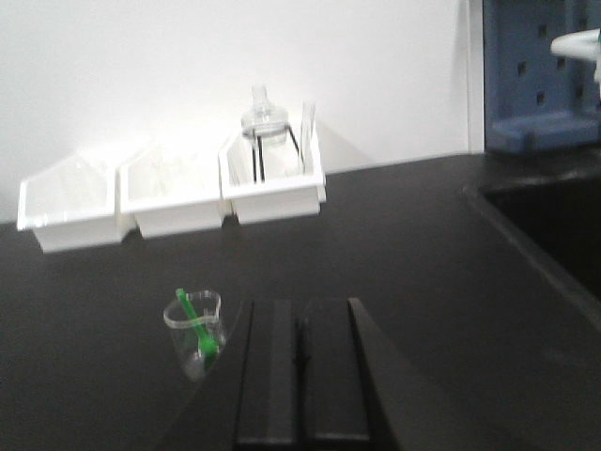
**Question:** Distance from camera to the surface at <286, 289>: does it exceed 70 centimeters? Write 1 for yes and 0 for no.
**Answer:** 0

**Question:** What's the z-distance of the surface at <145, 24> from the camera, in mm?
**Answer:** about 824 millimeters

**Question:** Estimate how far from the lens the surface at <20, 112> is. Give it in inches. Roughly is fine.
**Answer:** about 35 inches

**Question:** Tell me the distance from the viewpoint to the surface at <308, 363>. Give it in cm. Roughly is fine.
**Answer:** about 9 centimeters

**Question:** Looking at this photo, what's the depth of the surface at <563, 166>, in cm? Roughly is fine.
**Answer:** about 74 centimeters

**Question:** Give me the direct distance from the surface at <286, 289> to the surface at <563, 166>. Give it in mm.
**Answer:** about 508 millimeters

